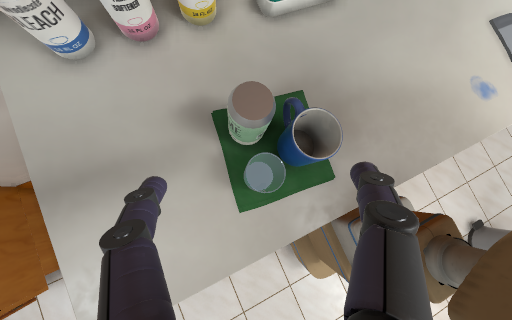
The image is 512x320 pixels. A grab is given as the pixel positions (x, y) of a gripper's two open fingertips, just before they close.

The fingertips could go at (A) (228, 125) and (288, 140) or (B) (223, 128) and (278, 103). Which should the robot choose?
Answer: B

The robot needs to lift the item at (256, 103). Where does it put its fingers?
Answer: [[220, 105], [279, 120]]

